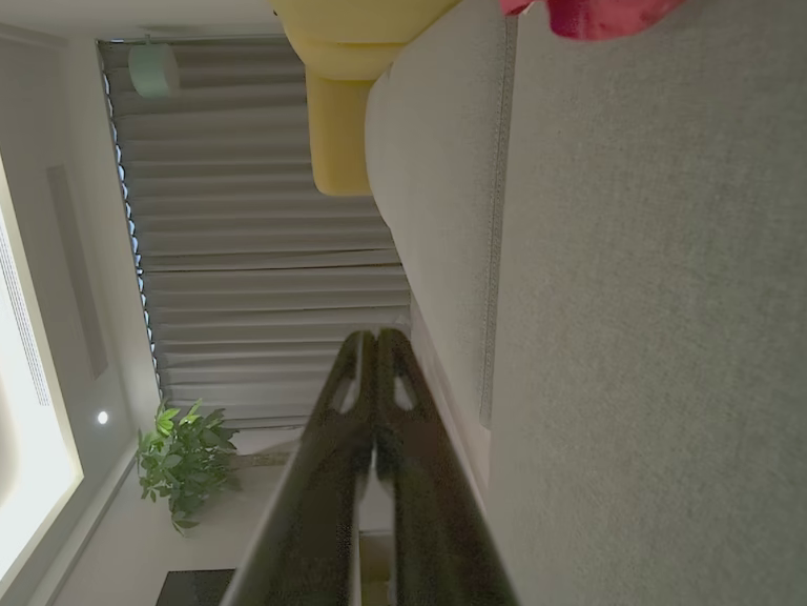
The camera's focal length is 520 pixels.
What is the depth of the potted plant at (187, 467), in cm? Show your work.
Physical size: about 60.0 cm
Edges: (139, 470), (234, 465)
Size in pixels = sqrt((234 - 139)^2 + (470 - 465)^2) = 95 px
Distance = focal length * physical size / size in pixels = 520 * 60.0 / 95 = 328.4 cm
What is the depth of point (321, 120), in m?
2.687
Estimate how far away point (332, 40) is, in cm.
140.2
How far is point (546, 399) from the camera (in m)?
0.283
